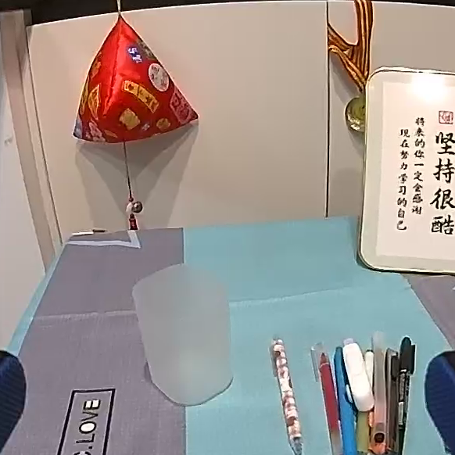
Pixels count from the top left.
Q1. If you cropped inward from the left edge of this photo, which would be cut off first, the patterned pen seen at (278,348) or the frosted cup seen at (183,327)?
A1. the frosted cup

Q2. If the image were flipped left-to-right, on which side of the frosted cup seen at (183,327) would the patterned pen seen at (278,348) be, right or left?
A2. left

